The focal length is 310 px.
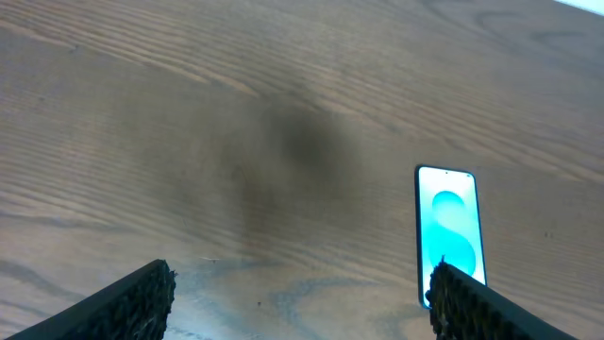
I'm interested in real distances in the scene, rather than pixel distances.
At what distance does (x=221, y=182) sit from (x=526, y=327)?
299 mm

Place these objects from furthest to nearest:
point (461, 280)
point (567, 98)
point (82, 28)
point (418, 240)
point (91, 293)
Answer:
point (567, 98) → point (82, 28) → point (418, 240) → point (91, 293) → point (461, 280)

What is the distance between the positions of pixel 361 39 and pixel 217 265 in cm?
34.9

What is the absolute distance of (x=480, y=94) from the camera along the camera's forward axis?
43.1cm

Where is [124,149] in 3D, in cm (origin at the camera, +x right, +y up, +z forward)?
(-19.1, 2.2, 32.2)

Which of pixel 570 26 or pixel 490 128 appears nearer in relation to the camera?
pixel 490 128

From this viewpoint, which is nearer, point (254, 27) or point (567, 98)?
point (254, 27)

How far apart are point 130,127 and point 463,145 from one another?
401mm

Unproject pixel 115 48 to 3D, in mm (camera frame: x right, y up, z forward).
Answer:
(-225, 145, 362)

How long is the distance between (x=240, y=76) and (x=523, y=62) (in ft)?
1.41

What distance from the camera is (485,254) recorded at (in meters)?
0.35

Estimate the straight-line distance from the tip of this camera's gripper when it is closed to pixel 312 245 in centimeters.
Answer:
22.9

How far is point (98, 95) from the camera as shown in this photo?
0.34 metres

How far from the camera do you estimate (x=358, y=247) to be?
0.33 m

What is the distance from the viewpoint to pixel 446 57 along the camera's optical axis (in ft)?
1.46

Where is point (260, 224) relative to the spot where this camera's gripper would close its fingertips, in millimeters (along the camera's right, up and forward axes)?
(-44, -22, 223)

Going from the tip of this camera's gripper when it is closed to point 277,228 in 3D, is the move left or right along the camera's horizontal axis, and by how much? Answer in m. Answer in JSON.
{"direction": "left", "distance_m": 0.027}

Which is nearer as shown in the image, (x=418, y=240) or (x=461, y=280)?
(x=461, y=280)

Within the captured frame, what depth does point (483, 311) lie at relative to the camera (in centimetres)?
6.9

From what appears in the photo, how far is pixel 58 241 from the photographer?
282 mm

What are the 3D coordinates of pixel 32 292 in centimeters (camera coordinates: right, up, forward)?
(-23.8, -10.7, 26.6)

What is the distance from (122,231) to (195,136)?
121mm

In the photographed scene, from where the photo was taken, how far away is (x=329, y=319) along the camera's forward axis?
0.30 m

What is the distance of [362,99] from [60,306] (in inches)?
14.92

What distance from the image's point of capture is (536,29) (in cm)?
50.2

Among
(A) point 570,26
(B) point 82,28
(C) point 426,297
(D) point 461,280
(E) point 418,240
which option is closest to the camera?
(D) point 461,280

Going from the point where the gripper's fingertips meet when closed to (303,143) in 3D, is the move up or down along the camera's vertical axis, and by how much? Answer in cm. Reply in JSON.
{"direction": "up", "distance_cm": 6.6}
